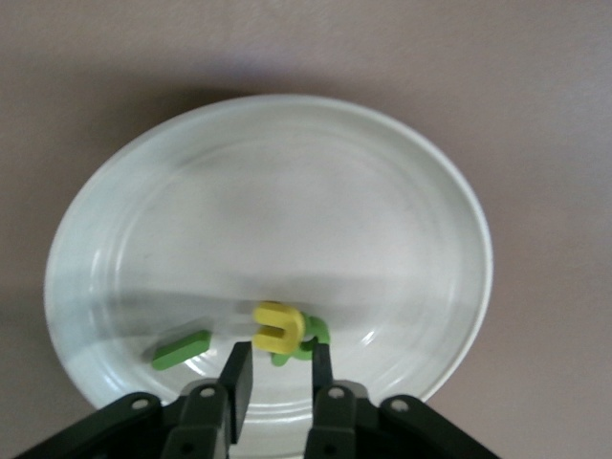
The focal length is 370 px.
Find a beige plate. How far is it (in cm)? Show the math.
Pixel: (458, 220)
Endpoints: (51, 252), (491, 246)
Apparent size = √((491 − 51)² + (252 − 246)²) = 440 px
True size ≈ 18.5 cm
Distance from the camera = focal length × true size ÷ apparent size = 370 × 18.5 ÷ 440 = 15.6 cm
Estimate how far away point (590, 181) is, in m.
0.192
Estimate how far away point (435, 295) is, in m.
0.195
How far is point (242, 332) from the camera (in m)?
0.196
